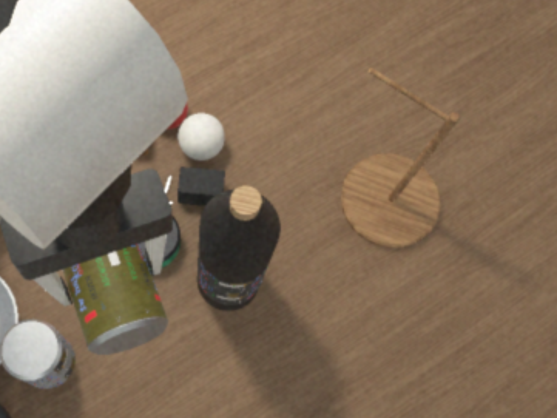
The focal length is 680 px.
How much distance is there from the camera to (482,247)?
40.06 inches

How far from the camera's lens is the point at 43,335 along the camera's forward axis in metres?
0.786

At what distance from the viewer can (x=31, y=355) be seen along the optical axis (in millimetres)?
776

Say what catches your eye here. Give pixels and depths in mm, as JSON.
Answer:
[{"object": "box", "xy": [199, 185], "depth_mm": 947}, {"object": "can", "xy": [37, 353], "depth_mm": 778}, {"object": "bottle", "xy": [235, 247], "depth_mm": 703}]

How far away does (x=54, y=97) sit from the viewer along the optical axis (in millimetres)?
297

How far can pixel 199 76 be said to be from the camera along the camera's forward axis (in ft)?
3.477
